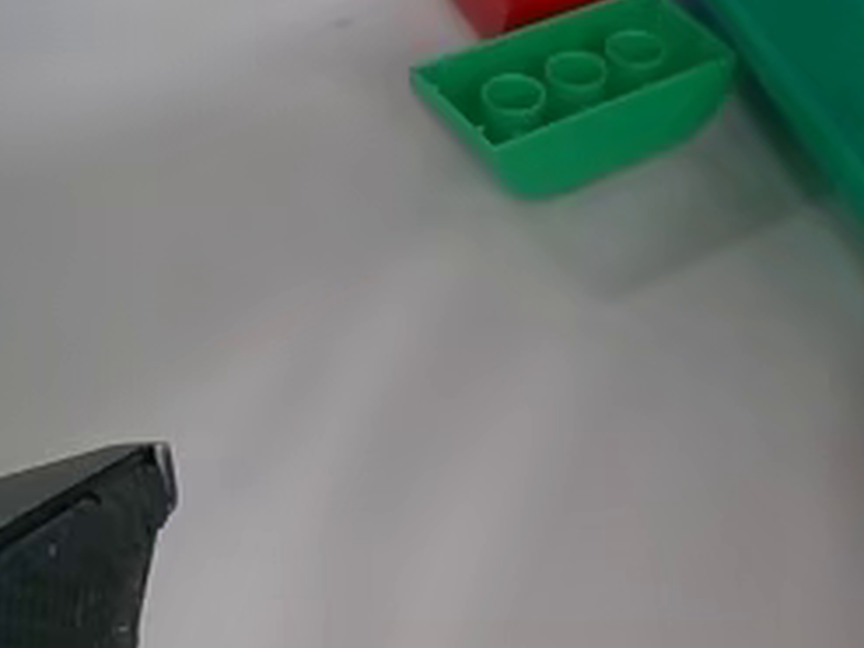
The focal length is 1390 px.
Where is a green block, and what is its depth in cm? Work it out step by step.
Pixel: (610, 85)
Edge pixels: (553, 17), (608, 168)
Size in pixels = sqrt((608 - 553)^2 + (168 - 17)^2) = 161 px
Actual size ≈ 3.4 cm
Distance from the camera = focal length * actual size / size in pixels = 1390 * 3.4 / 161 = 29.4 cm
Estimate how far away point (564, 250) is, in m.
0.274
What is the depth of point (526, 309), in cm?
26.3
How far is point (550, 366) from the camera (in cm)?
25.3
